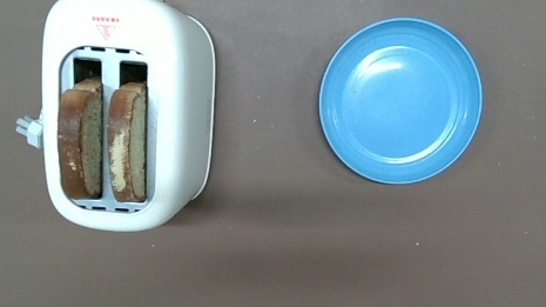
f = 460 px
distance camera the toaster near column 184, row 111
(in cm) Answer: 42.6 cm or so.
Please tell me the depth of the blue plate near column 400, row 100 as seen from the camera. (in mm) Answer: The depth is 562 mm.
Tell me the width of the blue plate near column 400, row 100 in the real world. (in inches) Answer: It measures about 7.8 in.
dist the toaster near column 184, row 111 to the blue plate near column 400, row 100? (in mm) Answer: The distance is about 272 mm.
